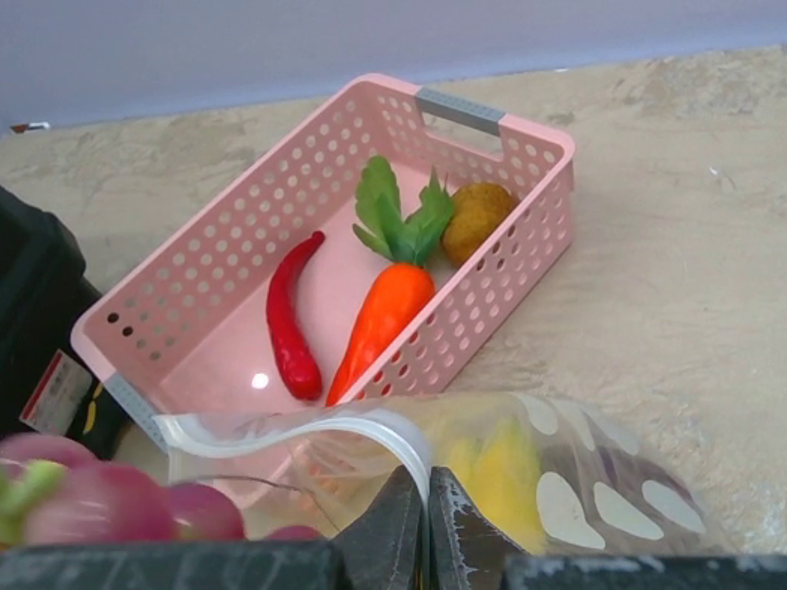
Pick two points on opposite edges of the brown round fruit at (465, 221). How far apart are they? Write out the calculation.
True size ≈ 6.0 cm
Endpoints: (441, 249), (499, 184)
Size in the image = √((499 - 441)² + (249 - 184)²) = 87 px
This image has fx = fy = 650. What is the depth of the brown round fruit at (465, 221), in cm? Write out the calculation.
Depth = focal length × true size / size in the image = 650 × 6.0 / 87 = 44.8 cm
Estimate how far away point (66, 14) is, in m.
0.679
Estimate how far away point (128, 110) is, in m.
0.764
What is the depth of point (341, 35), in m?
0.633
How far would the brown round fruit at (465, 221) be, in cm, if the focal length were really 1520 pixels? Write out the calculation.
Depth = focal length × true size / size in the image = 1520 × 6.0 / 87 = 104.8 cm
